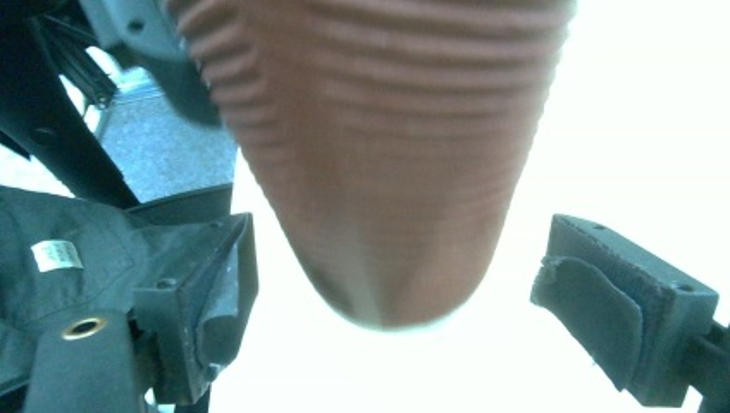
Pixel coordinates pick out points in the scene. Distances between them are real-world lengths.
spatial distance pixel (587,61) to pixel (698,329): 22.4cm
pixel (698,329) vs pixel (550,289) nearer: pixel (698,329)
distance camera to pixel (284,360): 16.5cm
